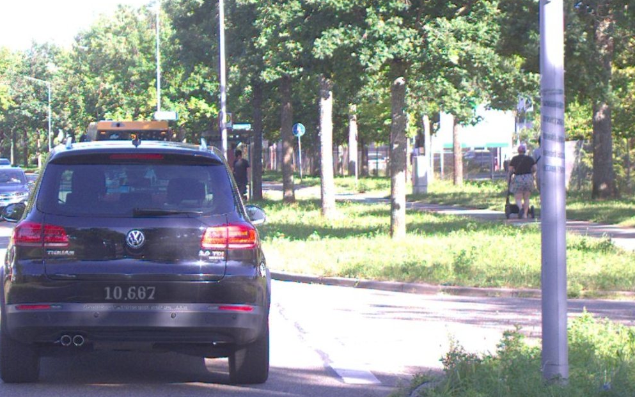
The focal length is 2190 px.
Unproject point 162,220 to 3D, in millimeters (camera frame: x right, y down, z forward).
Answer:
(-982, 142, 13800)

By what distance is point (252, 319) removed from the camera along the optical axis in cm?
1405

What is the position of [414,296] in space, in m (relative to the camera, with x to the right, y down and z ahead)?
(1.12, 1.14, 25.59)

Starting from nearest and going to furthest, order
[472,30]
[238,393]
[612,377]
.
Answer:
[612,377] < [238,393] < [472,30]

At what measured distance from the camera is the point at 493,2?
35.7 meters

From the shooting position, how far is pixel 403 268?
28.1m

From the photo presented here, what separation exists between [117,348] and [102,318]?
22 centimetres

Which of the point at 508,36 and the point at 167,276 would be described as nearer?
the point at 167,276

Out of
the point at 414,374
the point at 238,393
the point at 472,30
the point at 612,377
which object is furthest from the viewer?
the point at 472,30

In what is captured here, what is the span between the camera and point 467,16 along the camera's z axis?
34.6 metres

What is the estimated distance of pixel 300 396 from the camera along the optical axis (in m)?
14.4

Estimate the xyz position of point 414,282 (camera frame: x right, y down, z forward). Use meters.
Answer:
(1.20, 1.04, 27.37)

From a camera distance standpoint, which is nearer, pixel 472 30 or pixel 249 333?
pixel 249 333

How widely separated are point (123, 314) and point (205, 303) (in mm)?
525

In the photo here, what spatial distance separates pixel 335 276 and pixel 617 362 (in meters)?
14.2

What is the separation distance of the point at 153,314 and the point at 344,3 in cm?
2060

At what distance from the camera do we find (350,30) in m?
34.2

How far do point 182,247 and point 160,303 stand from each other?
379 millimetres

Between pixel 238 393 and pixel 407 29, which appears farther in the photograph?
pixel 407 29

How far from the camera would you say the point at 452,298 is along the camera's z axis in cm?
2533

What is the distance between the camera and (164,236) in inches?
547

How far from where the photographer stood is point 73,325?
13.8m

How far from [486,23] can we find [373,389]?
19291 mm
